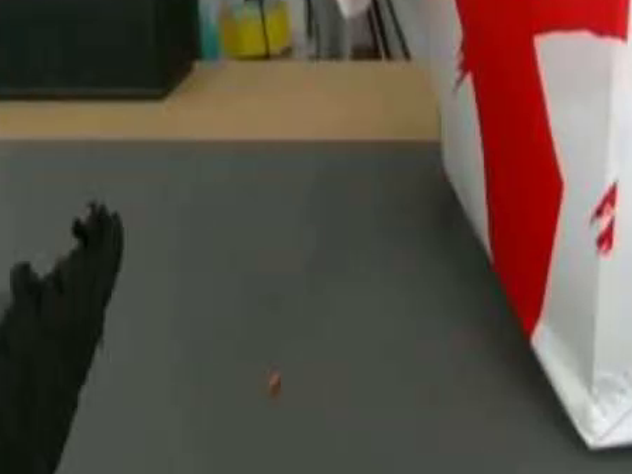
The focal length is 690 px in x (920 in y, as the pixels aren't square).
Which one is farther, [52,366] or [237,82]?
[237,82]

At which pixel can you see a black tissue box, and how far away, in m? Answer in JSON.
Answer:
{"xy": [81, 27], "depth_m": 0.731}

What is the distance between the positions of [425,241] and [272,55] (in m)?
0.698

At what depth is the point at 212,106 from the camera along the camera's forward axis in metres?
0.731

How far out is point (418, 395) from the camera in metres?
0.339

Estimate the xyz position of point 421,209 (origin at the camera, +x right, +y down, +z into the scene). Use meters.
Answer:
(0.079, -0.015, 0.508)

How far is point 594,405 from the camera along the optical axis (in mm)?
285

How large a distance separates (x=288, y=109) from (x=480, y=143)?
0.411 metres

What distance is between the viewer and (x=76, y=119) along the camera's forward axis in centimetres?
70.5

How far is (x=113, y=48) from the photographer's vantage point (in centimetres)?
73.4

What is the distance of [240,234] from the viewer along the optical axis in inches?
19.32

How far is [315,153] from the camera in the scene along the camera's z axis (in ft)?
2.015

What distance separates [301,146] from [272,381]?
30.3 centimetres

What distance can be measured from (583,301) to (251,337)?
0.181 m

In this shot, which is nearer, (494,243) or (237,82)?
(494,243)

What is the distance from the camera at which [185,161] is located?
605 millimetres

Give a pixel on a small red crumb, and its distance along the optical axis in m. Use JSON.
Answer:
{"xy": [275, 384], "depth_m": 0.347}

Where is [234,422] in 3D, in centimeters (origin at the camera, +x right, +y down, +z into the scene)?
(-3.8, 6.6, 33.0)

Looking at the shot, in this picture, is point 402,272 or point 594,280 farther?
point 402,272
